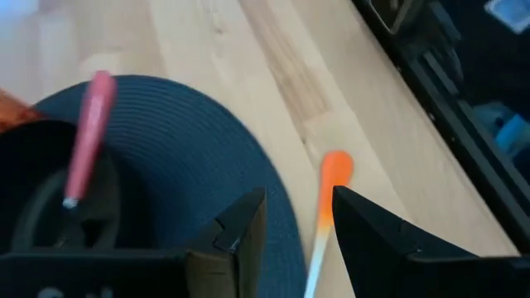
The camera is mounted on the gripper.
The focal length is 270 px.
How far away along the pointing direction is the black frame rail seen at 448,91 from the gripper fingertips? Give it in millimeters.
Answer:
Estimated 116 mm.
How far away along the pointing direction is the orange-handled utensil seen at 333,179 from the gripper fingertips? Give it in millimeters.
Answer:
Estimated 94 mm.
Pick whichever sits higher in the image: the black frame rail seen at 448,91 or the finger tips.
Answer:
In the image, the black frame rail seen at 448,91 appears higher than the finger tips.
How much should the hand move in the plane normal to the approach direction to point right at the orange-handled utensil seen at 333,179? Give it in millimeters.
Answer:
It's 41 mm to the right and 37 mm down in the gripper's frame.
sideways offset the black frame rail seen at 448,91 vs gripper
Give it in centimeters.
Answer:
13.1 cm to the right.
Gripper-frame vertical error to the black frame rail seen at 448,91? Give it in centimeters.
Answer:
In the end effector's frame, the vertical correction needed to align with the black frame rail seen at 448,91 is 2.9 cm up.
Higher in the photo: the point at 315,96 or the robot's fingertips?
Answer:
The point at 315,96 is higher in the photo.
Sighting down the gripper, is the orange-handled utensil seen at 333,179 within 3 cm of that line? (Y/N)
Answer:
N.
